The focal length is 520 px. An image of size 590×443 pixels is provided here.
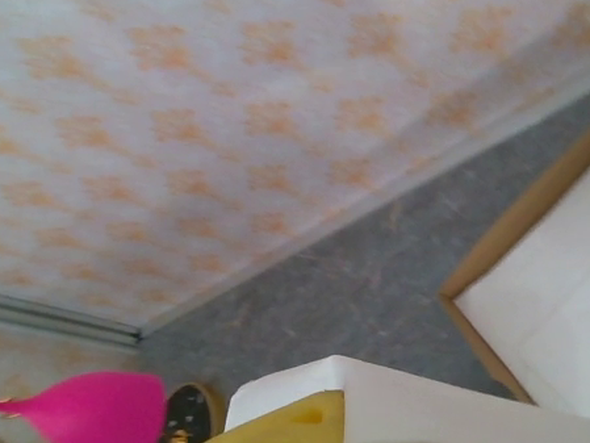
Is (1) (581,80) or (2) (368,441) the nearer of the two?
(2) (368,441)

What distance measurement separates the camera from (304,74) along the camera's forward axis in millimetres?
483

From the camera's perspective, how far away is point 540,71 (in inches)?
18.76

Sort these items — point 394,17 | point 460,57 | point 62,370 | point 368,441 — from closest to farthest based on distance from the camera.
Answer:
point 368,441, point 394,17, point 460,57, point 62,370

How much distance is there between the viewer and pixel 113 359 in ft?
3.083

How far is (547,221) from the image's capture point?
1.338ft

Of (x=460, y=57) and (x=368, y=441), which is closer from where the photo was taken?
(x=368, y=441)

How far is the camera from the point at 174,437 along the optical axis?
69.8 centimetres

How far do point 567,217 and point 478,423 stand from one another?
37.8 centimetres

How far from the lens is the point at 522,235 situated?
41.7 centimetres

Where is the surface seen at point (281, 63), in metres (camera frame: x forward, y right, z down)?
(0.475, -0.011, -0.144)

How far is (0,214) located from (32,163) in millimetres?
122

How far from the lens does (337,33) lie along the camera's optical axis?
0.447 m

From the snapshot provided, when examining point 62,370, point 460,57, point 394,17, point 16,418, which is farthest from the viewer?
point 62,370

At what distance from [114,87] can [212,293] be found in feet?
1.297

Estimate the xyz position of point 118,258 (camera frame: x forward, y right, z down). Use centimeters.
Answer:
(76.2, -24.9, 5.3)

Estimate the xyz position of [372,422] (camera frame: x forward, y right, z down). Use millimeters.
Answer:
(76, 12, 30)

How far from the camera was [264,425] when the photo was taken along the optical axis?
0.077 m

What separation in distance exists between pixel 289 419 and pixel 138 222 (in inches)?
25.13

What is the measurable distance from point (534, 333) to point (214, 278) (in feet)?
1.749

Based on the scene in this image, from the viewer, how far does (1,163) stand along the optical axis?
1.911ft

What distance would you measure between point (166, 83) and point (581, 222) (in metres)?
0.385

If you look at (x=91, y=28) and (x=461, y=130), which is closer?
(x=91, y=28)
